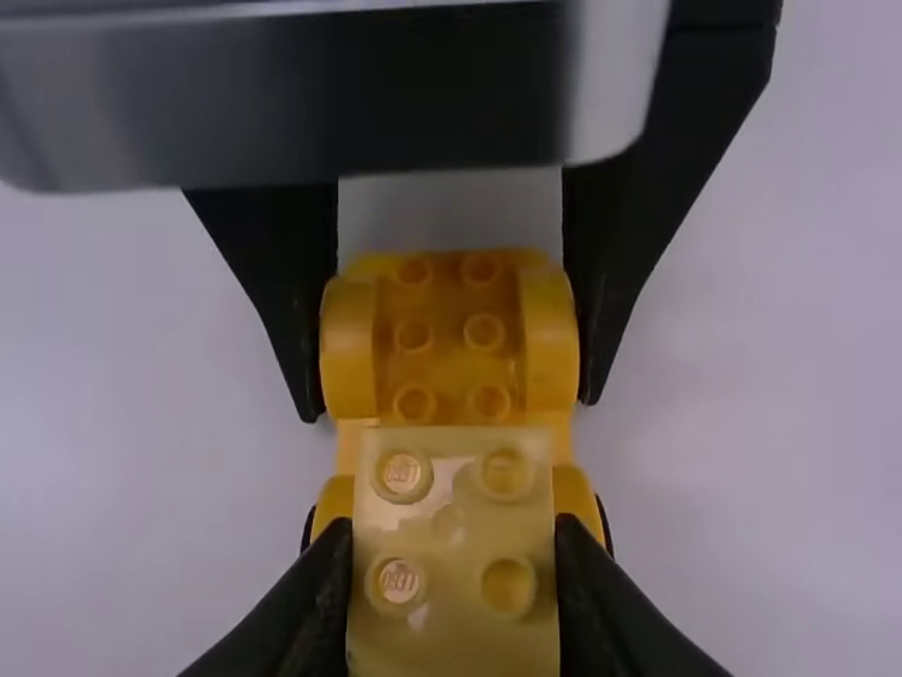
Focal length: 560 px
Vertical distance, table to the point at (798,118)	0.0 centimetres
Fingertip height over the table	3.9 centimetres
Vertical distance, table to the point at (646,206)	6.3 centimetres
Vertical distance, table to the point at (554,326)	3.9 centimetres
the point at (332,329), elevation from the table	3.7 centimetres
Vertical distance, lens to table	14.0 centimetres
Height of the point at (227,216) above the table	5.9 centimetres
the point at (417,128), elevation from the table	10.0 centimetres
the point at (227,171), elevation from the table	9.6 centimetres
